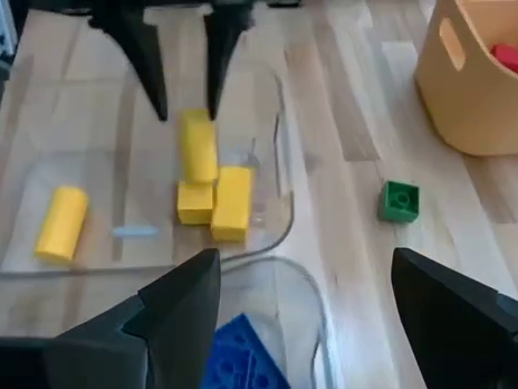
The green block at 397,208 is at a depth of 34cm.
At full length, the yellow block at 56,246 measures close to 7cm.
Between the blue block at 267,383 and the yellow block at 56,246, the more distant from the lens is the yellow block.
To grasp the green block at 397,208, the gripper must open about 4cm.
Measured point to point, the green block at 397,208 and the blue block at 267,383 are 19cm apart.
